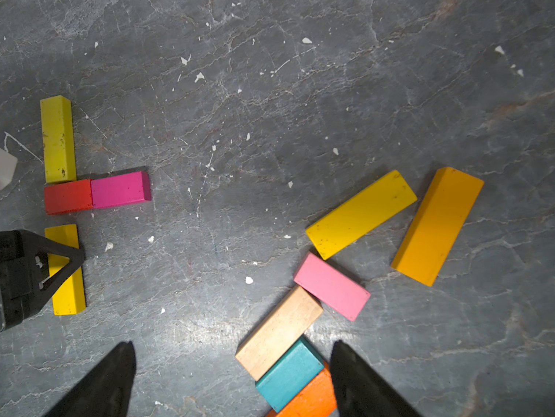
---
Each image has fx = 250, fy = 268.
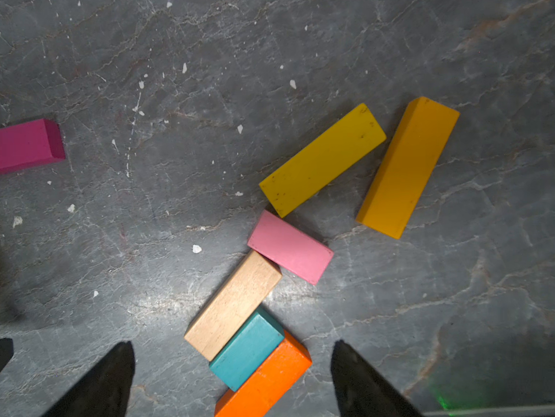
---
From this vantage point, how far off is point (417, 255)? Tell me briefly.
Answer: Point (417, 255) has a depth from the camera of 21.8 cm.
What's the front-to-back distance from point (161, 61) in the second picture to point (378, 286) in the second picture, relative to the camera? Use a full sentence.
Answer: Taking point (161, 61) in the second picture as the reference, point (378, 286) in the second picture is farther away by 3.3 cm.
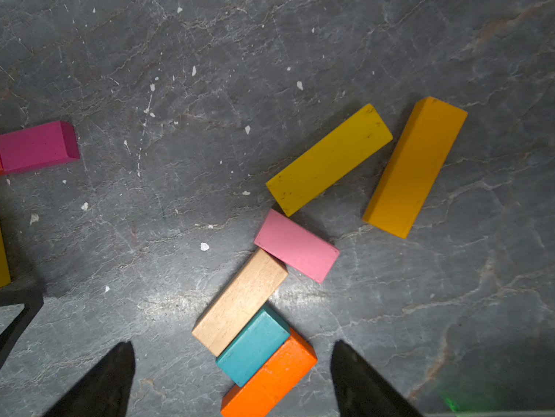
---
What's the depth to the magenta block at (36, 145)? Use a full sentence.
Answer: Seen from the camera, the magenta block at (36, 145) lies at a depth of 17.3 cm.
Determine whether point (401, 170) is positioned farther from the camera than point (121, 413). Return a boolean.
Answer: True
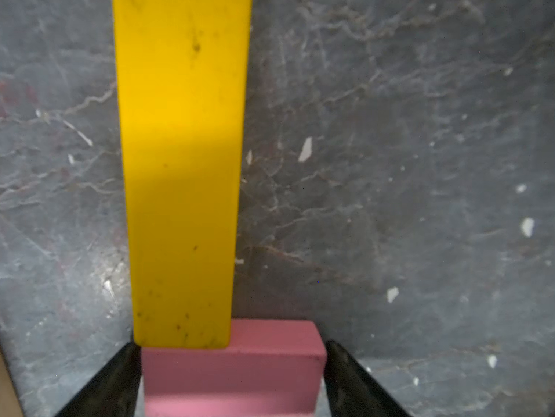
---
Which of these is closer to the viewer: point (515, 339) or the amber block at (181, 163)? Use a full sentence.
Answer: Of point (515, 339) and the amber block at (181, 163), the camera is closer to the amber block at (181, 163).
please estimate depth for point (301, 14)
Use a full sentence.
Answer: The estimated depth of point (301, 14) from the camera is 6.8 cm.
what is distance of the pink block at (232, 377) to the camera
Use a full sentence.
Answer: Relative to the camera, the pink block at (232, 377) sits at a depth of 8.0 cm.
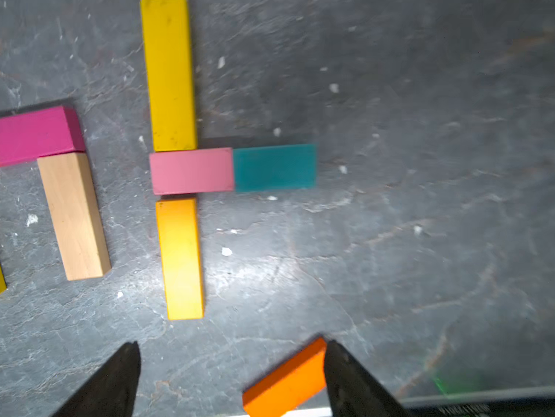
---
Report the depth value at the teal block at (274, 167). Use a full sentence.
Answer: The teal block at (274, 167) has a depth from the camera of 17.8 cm.
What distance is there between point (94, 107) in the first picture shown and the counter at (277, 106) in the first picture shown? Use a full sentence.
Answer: Taking depth into account, point (94, 107) in the first picture shown and the counter at (277, 106) in the first picture shown are 20.6 cm apart.
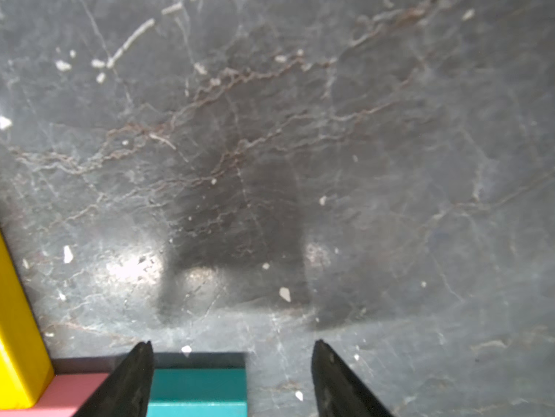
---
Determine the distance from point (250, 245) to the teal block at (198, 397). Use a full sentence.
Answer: The distance separating point (250, 245) and the teal block at (198, 397) is roughly 6.6 cm.
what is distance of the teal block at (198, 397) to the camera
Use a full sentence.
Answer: Along the camera's viewing axis, the teal block at (198, 397) is 9.9 cm out.
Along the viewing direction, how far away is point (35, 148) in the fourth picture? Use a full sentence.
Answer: Measured from the camera, point (35, 148) in the fourth picture is 6.2 cm away.
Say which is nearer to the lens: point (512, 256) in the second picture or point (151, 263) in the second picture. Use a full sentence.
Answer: Between point (512, 256) in the second picture and point (151, 263) in the second picture, the one more in the foreground is point (151, 263) in the second picture.
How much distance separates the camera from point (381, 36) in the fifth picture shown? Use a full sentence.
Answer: The camera is separated from point (381, 36) in the fifth picture shown by 18.8 cm.
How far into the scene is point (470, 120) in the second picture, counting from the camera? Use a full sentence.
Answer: Point (470, 120) in the second picture lies at roughly 21.3 cm from the camera.
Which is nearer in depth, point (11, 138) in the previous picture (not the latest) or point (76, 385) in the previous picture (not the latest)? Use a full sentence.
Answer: Looking at point (11, 138) in the previous picture (not the latest) and point (76, 385) in the previous picture (not the latest), the camera sits closer to point (11, 138) in the previous picture (not the latest).
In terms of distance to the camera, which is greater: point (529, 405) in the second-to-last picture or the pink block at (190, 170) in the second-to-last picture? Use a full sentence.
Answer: Of point (529, 405) in the second-to-last picture and the pink block at (190, 170) in the second-to-last picture, the more distant from the viewpoint is point (529, 405) in the second-to-last picture.
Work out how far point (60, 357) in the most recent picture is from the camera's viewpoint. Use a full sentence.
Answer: The distance from the camera to point (60, 357) in the most recent picture is 9.6 cm.
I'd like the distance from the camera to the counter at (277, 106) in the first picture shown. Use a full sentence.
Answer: The distance between the lens and the counter at (277, 106) in the first picture shown is 25.0 cm.
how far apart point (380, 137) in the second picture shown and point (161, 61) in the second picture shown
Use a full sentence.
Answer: distance from point (380, 137) in the second picture shown to point (161, 61) in the second picture shown is roughly 17.4 cm
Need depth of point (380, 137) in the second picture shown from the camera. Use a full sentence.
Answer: The depth of point (380, 137) in the second picture shown is 19.1 cm.
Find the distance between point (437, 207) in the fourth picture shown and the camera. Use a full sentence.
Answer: The depth of point (437, 207) in the fourth picture shown is 9.3 cm.
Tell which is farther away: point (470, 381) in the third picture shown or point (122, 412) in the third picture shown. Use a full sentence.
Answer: Of the two, point (470, 381) in the third picture shown and point (122, 412) in the third picture shown, the farther is point (470, 381) in the third picture shown.
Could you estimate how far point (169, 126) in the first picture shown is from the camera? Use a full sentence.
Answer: The scene depth at point (169, 126) in the first picture shown is 25.1 cm.
